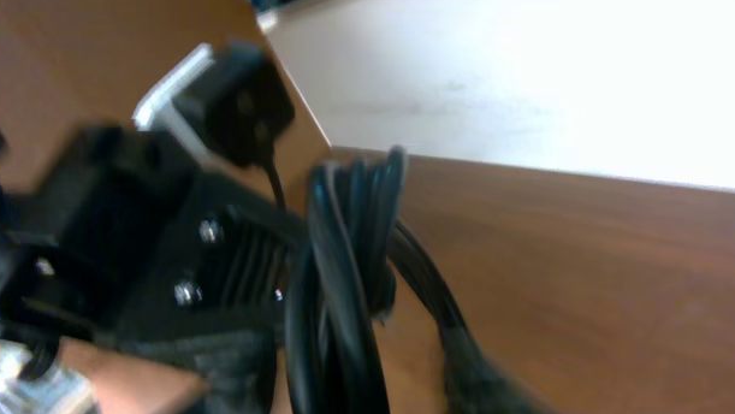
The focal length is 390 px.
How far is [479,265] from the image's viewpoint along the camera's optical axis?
60.2cm

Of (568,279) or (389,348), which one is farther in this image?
(389,348)

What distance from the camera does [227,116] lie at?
0.553 feet

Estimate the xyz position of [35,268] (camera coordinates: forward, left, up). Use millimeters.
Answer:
(112, 97, -18)

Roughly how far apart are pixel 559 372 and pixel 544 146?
37.9cm

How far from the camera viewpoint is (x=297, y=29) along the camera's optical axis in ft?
2.967

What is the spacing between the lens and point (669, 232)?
0.509 meters

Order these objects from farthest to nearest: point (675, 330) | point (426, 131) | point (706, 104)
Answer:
point (426, 131) → point (706, 104) → point (675, 330)

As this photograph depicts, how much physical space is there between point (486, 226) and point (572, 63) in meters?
0.274

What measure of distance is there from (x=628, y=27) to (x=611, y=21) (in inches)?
0.80

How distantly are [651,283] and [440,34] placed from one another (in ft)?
1.561

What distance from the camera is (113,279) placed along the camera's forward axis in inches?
4.97

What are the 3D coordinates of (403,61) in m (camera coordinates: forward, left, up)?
(0.751, -0.069, 0.279)

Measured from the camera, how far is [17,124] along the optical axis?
0.735 metres

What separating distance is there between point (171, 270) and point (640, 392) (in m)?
0.462

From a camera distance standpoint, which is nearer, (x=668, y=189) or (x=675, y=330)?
(x=675, y=330)

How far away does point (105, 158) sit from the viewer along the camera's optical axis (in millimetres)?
116

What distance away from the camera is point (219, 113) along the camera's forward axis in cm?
16.4

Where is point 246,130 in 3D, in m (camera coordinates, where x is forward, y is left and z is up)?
(0.180, 0.056, 0.035)

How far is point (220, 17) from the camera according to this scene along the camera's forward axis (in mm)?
932

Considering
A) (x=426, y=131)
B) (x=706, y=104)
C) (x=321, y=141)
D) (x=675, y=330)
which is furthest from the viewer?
(x=321, y=141)

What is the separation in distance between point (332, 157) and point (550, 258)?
70.5cm

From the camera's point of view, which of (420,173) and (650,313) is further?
(420,173)
